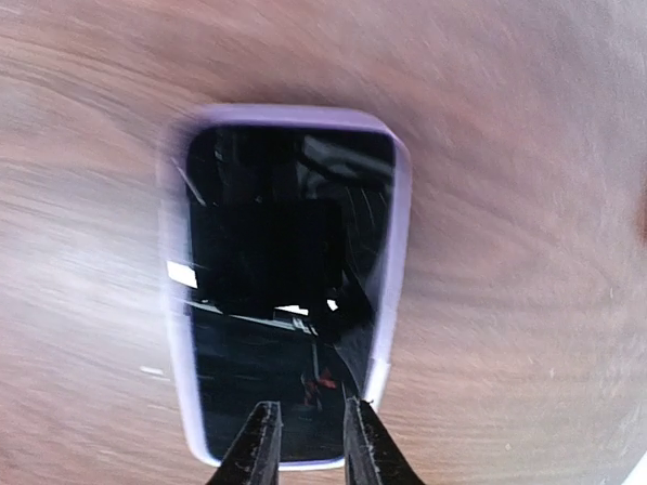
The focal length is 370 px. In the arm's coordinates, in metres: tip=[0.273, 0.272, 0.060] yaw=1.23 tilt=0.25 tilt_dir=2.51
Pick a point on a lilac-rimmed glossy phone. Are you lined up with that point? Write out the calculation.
Lilac-rimmed glossy phone: pixel (286, 200)
Spot straight below the gripper: (302, 348)
Gap right in the picture ~ -0.004 m
Gap up in the picture ~ 0.056 m
Picture right, in the arm's axes = (cos(yaw), sin(yaw)) = (cos(1.23), sin(1.23)) = (0.334, 0.942)
Picture up, in the arm's axes = (-sin(yaw), cos(yaw)) = (-0.942, 0.334)
Move = gap right * picture right + gap up * picture up = -0.004 * (0.334, 0.942) + 0.056 * (-0.942, 0.334) = (-0.054, 0.015) m
Goal = tip + move = (0.273, 0.272) + (-0.054, 0.015) = (0.219, 0.287) m
Length of the move = sqrt((-0.054)**2 + 0.015**2) = 0.056 m
Lined up (within 0.02 m)? 0.056 >= 0.02, so no
